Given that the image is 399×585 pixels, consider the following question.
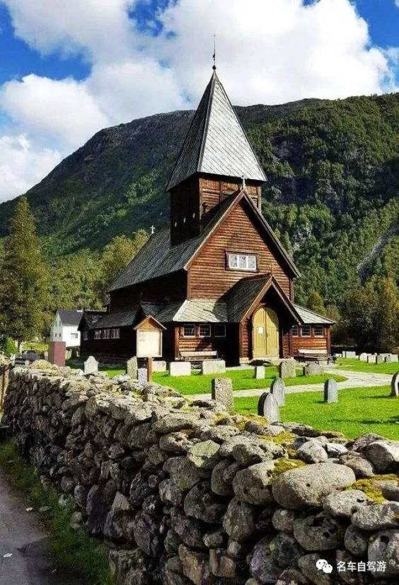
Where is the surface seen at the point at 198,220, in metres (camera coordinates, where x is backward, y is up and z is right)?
(-36.19, 5.23, -0.07)

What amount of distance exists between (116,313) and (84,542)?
122 feet

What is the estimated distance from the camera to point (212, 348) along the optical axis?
3225cm

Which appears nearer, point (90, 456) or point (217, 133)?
point (90, 456)

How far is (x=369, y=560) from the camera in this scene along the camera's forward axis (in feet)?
9.80

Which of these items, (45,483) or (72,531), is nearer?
(72,531)

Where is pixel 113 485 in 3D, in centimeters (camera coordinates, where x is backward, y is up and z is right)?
(-668, -259, -115)

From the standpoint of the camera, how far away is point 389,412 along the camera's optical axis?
11953mm

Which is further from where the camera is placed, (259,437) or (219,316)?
(219,316)

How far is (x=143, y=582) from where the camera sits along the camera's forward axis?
5238 millimetres

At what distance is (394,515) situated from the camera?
9.91ft

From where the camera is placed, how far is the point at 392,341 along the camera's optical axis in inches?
2714

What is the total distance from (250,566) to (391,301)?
249 ft

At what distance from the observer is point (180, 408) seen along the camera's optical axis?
6.89 metres

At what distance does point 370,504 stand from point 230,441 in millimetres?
1669

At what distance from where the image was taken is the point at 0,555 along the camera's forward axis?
7.05m

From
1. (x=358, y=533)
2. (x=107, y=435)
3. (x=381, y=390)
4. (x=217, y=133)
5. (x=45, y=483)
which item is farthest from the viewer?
(x=217, y=133)

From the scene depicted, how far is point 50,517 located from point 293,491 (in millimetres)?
6396

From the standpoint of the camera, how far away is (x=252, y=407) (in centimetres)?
1314

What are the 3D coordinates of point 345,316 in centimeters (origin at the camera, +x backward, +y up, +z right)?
(-7569, -371, 2231)

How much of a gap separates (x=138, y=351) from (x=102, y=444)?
12.3 metres

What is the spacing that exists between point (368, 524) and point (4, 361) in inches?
838

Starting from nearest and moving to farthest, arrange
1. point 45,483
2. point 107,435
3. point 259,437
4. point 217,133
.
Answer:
1. point 259,437
2. point 107,435
3. point 45,483
4. point 217,133
